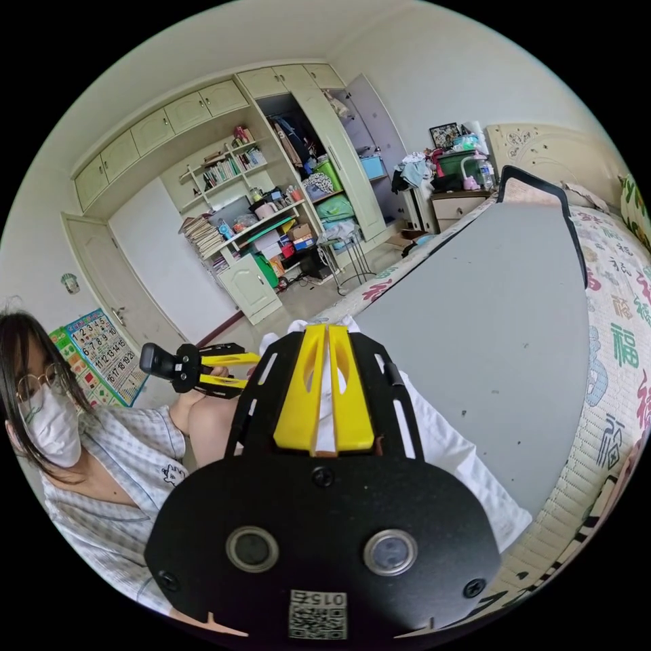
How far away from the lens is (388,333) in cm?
40.1

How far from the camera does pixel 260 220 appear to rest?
6.329 feet

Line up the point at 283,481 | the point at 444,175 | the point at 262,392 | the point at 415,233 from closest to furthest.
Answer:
the point at 283,481, the point at 262,392, the point at 444,175, the point at 415,233

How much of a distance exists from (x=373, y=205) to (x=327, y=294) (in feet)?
4.715

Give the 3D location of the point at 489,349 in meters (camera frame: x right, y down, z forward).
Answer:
(0.266, 0.030, 0.245)

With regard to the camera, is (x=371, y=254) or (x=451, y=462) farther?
(x=371, y=254)

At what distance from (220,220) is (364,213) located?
5.836ft

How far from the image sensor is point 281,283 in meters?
2.511

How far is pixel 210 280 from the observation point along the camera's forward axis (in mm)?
2269

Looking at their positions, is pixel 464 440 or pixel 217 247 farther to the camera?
pixel 217 247

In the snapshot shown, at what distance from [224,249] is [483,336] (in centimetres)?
222.9

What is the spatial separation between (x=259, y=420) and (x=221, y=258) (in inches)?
90.53

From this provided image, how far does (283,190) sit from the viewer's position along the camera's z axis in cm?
206.3

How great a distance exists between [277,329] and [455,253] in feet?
5.528

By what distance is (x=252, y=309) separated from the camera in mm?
2133

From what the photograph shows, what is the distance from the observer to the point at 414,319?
39.5cm

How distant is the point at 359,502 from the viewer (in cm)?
3.8

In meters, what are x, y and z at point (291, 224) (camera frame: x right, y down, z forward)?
(-0.453, -1.373, 2.221)

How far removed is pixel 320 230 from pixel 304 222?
257 mm

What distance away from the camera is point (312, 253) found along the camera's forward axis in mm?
2143

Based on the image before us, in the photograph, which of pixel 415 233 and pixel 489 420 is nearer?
pixel 489 420

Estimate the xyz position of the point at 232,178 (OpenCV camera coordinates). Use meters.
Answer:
(-1.180, -1.905, 1.779)

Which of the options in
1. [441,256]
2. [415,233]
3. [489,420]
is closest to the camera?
[489,420]
